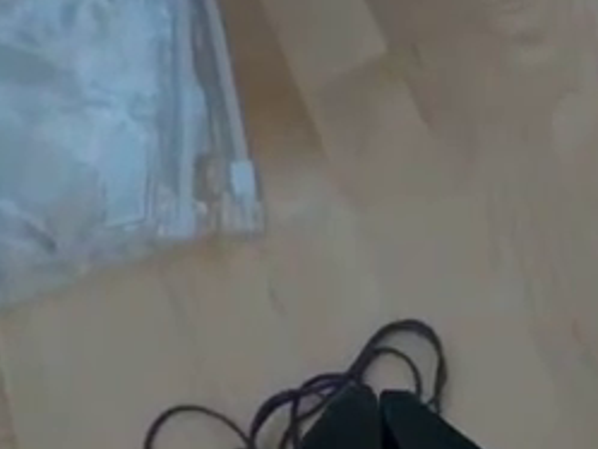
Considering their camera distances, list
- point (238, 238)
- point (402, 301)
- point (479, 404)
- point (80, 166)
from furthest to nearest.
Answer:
point (80, 166)
point (238, 238)
point (402, 301)
point (479, 404)

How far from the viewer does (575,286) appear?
0.29 meters

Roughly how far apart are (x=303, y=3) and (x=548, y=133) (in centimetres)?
12.8

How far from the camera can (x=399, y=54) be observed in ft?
1.12

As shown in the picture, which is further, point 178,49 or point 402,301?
point 178,49

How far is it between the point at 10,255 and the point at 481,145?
0.22 metres

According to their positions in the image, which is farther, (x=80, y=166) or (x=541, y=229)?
(x=80, y=166)

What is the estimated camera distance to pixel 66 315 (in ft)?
1.12

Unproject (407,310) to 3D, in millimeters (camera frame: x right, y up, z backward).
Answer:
(42, -34, -300)

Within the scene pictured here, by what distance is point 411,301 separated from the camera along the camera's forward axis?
0.989 ft

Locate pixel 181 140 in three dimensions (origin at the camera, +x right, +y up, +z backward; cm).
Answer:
(-5.3, 3.7, -35.5)

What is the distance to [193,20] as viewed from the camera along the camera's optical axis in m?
0.38

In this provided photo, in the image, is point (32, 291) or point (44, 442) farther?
point (32, 291)

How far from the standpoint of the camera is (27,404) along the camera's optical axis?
33.2 cm

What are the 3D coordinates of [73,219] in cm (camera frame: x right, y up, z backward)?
(-10.3, 0.2, -35.6)

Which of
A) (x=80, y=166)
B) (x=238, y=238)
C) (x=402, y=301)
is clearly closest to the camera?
(x=402, y=301)

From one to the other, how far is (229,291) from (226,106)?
87 mm

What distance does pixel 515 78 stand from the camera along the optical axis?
1.060 ft

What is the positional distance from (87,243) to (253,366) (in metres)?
0.10

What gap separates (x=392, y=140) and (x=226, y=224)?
7.8 centimetres

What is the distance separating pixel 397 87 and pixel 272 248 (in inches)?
3.41

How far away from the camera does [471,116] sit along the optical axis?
0.32m

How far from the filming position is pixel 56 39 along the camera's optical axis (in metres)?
0.40
